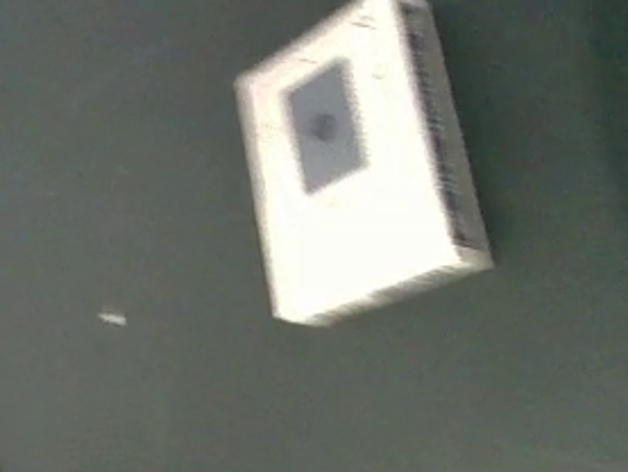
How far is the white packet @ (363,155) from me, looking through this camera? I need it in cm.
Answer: It's 28.0 centimetres away.
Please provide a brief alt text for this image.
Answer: Blurry white box on a dark surface
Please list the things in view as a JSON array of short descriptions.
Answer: ["white box-shaped object with a dark grey rectangle on its face", "small pale scrap", "dark grey-green surface"]
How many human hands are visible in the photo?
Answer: No human hands are visible in the photo.
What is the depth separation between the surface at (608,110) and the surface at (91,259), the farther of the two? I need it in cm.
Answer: Around 15.4 centimetres, I think.
